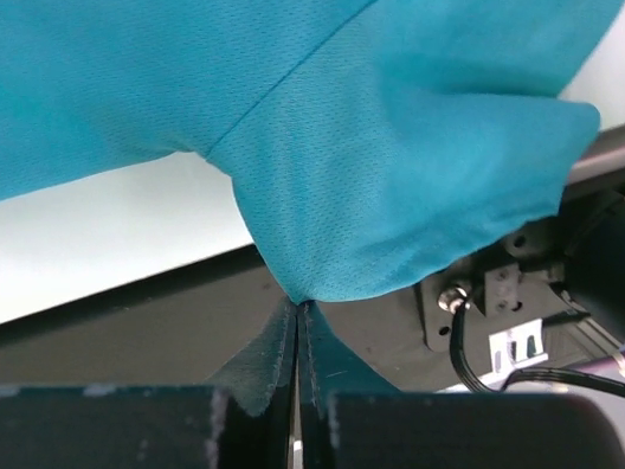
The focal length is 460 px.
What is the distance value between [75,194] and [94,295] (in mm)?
48

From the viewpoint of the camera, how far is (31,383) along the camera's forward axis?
0.21m

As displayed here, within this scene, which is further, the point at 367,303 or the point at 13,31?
the point at 367,303

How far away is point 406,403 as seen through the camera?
0.109 feet

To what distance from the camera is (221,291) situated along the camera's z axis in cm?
21.2

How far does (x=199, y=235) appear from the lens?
0.658ft

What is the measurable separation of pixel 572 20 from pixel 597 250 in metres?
0.10

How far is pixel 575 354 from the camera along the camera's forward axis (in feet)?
0.93

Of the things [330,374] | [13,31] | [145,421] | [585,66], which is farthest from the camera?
[585,66]

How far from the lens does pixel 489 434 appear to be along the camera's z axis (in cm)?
3.2

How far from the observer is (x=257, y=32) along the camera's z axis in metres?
0.15

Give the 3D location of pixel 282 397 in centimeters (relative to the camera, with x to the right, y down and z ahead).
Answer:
(-0.5, 2.6, 7.3)

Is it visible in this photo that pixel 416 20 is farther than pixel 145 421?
Yes

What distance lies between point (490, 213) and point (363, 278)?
6.7 centimetres

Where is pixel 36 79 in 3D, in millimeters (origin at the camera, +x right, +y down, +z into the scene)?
(-92, -51, 153)

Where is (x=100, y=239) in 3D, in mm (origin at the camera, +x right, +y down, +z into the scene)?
(-89, 2, 191)

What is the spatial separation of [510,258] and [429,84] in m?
0.10

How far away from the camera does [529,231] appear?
0.23 meters

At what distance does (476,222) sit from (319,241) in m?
0.07

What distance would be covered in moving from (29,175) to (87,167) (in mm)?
20

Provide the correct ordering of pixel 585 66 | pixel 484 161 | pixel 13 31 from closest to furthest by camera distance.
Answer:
1. pixel 13 31
2. pixel 484 161
3. pixel 585 66

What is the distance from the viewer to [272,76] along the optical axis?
15.1cm

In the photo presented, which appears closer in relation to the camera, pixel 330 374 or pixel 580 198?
pixel 330 374
